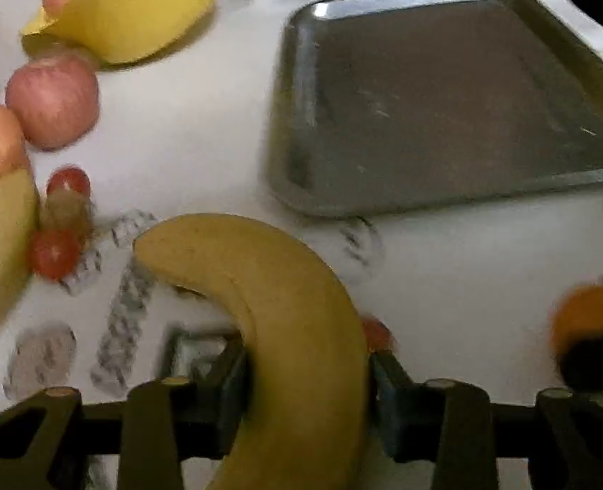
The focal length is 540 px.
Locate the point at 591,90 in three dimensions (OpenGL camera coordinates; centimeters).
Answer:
(17.1, 9.0, -27.2)

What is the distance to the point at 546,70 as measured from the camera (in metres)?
0.306

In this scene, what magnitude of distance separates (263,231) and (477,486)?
13.1 centimetres

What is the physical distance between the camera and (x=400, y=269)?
20.8cm

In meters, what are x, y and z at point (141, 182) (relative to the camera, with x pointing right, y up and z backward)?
(-0.088, 0.034, -0.284)

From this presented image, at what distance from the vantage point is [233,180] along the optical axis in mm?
271

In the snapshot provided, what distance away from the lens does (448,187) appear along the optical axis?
0.224 meters

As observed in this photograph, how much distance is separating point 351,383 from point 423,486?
0.134 feet

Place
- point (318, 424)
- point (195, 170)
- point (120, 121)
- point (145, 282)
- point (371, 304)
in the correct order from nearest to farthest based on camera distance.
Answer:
1. point (318, 424)
2. point (371, 304)
3. point (145, 282)
4. point (195, 170)
5. point (120, 121)

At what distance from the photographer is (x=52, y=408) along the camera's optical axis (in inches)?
3.47

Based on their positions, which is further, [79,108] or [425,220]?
[79,108]

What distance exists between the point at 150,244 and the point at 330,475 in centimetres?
11.4

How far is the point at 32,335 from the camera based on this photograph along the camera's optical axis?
0.208 metres

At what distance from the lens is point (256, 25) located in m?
0.455

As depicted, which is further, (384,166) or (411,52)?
(411,52)

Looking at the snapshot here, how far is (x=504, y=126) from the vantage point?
0.879 ft

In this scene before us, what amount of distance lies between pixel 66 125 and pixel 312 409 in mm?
270

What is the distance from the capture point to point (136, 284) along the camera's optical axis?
224 millimetres

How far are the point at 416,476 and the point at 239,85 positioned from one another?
0.291m

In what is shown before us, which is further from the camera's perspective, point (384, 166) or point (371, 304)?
point (384, 166)

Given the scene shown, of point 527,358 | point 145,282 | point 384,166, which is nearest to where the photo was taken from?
point 527,358

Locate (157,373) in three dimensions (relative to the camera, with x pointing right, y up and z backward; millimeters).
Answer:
(-53, -47, -186)

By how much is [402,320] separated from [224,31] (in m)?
0.361
